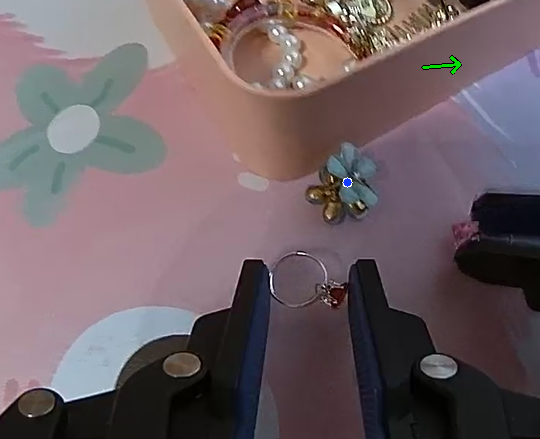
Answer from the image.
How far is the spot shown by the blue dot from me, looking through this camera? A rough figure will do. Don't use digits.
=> fourteen centimetres
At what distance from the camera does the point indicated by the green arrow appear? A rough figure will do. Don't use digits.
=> fifteen centimetres
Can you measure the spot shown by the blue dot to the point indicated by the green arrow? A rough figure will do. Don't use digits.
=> six centimetres
